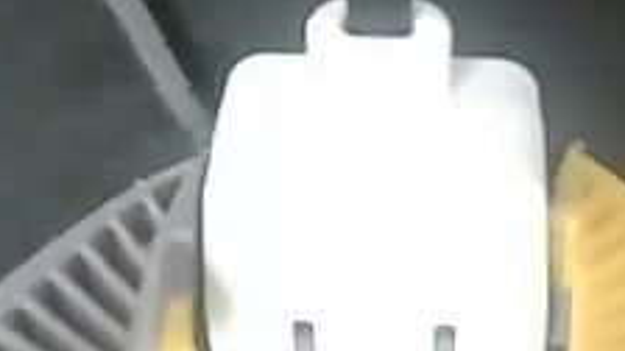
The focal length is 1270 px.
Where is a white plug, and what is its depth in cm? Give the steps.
Location: (375, 182)
Edges: (205, 274), (548, 274)
Span in pixels = 548 − 205 = 343 px
Actual span ≈ 3.2 cm
Depth = focal length × actual span ÷ span in pixels = 1270 × 3.2 ÷ 343 = 11.8 cm
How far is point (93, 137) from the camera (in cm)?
18.5
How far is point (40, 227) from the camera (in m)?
0.194
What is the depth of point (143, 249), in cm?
11.6
